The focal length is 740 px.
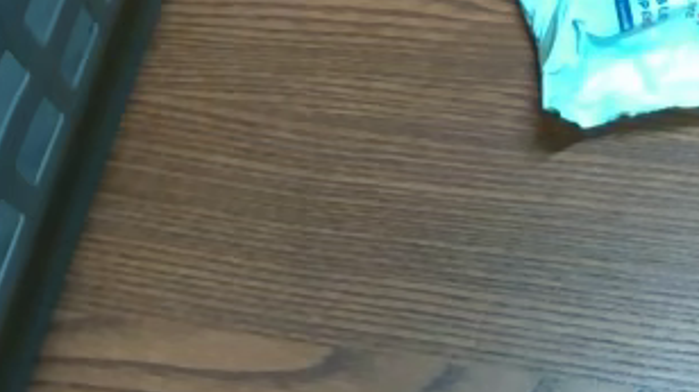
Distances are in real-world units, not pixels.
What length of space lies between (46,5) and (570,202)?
0.572 feet

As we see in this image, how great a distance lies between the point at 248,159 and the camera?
0.29 m

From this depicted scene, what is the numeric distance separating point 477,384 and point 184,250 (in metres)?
0.12

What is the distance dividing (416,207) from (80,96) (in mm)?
117

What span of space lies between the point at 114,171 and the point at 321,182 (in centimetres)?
8.2

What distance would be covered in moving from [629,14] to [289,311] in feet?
0.51

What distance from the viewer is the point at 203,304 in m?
0.26

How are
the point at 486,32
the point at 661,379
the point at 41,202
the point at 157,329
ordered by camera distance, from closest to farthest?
the point at 661,379, the point at 41,202, the point at 157,329, the point at 486,32

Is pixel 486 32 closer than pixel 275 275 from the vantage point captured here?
No

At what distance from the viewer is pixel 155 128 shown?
0.998 ft

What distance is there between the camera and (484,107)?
27.6cm

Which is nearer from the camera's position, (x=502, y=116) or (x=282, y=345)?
(x=282, y=345)

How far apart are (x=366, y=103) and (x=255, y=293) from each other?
8.4cm

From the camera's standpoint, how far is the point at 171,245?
0.912 ft

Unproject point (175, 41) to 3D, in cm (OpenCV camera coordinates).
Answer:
(-7.0, -6.3, 32.2)

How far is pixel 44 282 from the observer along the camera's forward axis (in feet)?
0.87

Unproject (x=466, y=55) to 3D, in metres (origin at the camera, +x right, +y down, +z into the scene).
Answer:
(0.046, -0.055, 0.288)

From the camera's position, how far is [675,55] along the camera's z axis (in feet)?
0.79

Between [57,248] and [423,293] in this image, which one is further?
[57,248]

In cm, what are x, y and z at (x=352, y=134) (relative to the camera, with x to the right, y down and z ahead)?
(0.2, -2.3, 28.3)

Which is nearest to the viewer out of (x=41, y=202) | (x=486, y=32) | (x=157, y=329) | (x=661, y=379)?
(x=661, y=379)

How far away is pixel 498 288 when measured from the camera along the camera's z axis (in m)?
0.24

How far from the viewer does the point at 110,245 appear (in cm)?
28.4
